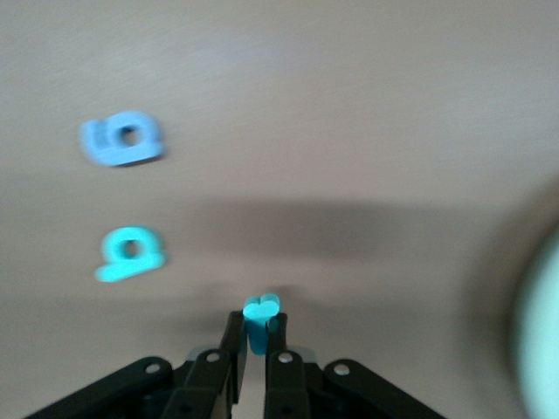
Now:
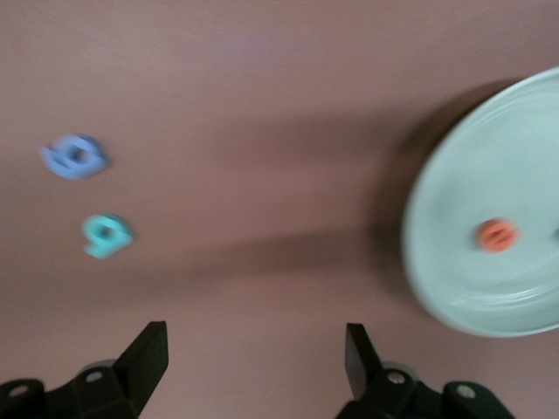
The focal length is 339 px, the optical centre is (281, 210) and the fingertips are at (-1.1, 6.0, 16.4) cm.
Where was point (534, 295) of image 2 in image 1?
out of view
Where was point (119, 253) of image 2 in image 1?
[138, 280]
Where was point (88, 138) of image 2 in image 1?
[151, 117]
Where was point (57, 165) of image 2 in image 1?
[95, 144]
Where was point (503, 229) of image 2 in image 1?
out of view
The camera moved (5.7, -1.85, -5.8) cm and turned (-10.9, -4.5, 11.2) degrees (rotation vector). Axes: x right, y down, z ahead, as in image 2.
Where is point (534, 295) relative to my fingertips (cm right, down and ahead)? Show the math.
Match in image 1: out of view, so can't triangulate
Estimated depth: about 27.3 cm
Right of the camera: about 20.6 cm
Down from the camera: about 6.9 cm
Offset = (right, down, depth) - fingertips = (20.6, 6.9, 27.3) - (-1.1, 6.0, 16.4) = (21.7, 0.9, 10.9) cm
Would the fingertips close on that exact spot? no
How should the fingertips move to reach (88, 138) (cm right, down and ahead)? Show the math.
Match in image 1: (151, 117)
Lens distortion: small
Without the rotation = (151, 117) rotated by (10.9, 4.5, -11.2) degrees = (151, 74)
Disparity in y = 74 - 138 = -64 px
Pixels from centre = 74 - 210 = -136 px
Depth = (focal length * move down - pixels from centre * move ahead) / disparity = (339 * (-1.85) - (-136) * (-5.8)) / (-64) = (-627.15 - 788.8) / (-64) = -1415.95 / (-64) = 22.1 cm
Right of the camera: about -12.7 cm
Down from the camera: about -4.8 cm
Offset = (right, down, depth) - fingertips = (-12.7, -4.8, 22.1) - (-1.1, 6.0, 16.4) = (-11.6, -10.8, 5.7) cm
Would the fingertips close on that exact spot? no
